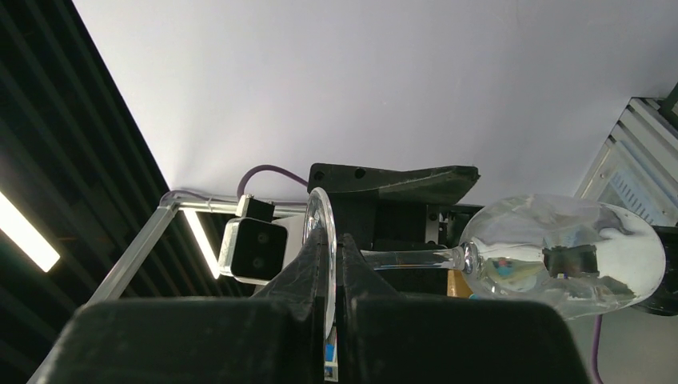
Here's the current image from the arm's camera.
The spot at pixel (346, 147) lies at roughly 27.5 inches from the camera.
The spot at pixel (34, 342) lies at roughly 62.5 inches from the camera.
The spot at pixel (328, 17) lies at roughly 21.0 inches from the camera.
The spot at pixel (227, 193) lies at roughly 32.7 inches from the camera.
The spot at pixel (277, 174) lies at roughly 30.2 inches from the camera.
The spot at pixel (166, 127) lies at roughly 28.3 inches from the camera.
